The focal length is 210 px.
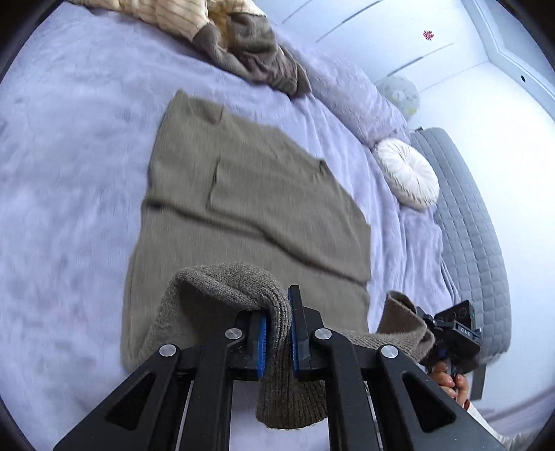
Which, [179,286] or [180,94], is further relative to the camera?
[180,94]

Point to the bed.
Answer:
[69, 173]

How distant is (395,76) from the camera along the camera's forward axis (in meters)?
1.39

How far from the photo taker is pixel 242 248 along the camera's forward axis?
23.6 centimetres

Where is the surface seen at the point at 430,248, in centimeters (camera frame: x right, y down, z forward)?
(60.4, 5.4, 69.6)

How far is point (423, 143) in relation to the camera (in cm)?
121.6

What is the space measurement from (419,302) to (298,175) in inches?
24.57

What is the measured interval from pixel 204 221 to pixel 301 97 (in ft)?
1.51

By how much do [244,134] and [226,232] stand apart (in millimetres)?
158

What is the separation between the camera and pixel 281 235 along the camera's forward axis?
0.27 meters

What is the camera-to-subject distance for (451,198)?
1.00 meters

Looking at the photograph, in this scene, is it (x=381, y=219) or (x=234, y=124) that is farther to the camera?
(x=381, y=219)

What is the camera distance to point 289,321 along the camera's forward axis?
9.0 centimetres

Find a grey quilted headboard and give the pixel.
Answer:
(475, 222)

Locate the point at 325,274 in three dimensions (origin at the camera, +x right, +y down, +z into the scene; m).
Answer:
(0.074, 0.065, 0.333)

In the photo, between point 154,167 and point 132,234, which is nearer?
point 132,234

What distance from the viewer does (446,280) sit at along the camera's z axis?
0.72 m

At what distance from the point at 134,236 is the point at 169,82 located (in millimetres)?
224

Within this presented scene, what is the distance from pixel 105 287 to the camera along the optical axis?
129 mm
